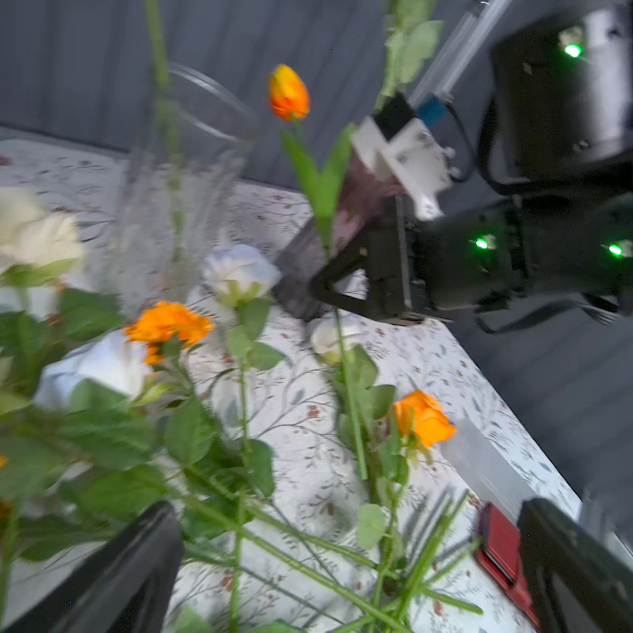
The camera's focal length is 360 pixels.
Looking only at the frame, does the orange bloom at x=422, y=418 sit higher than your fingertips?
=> Yep
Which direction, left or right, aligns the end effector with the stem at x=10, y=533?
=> Left
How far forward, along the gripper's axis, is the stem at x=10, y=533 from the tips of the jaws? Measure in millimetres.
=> ~56 mm
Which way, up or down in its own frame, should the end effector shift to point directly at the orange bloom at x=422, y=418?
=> Down
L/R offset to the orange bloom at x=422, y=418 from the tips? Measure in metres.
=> Right 0.087 m
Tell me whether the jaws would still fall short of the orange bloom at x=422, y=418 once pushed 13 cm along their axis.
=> Yep
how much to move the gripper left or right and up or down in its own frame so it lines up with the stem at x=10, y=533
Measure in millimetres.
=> Left 176 mm, then down 91 mm
